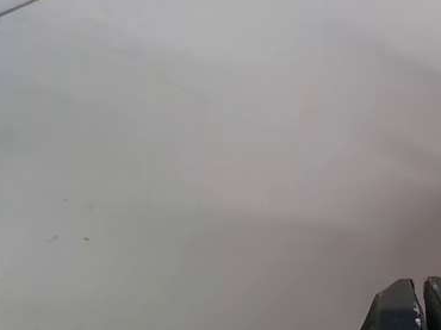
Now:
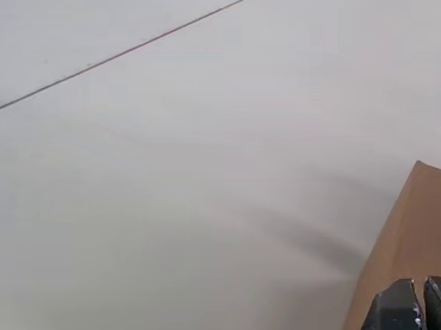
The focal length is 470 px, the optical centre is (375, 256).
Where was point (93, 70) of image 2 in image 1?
out of view
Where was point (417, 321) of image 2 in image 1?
on the gripper
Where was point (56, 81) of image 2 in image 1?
out of view
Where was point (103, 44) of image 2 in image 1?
out of view
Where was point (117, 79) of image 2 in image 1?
out of view
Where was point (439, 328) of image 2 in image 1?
on the gripper
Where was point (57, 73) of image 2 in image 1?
out of view
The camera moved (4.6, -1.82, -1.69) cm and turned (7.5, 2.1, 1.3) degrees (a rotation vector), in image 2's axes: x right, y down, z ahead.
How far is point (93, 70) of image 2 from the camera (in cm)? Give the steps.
Same point in image 1: out of view, so can't triangulate
Estimated depth ≈ 22.7 cm
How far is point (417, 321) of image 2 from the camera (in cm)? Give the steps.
Same point in image 1: it moves with the camera, so can't triangulate
Estimated depth ≈ 7.4 cm
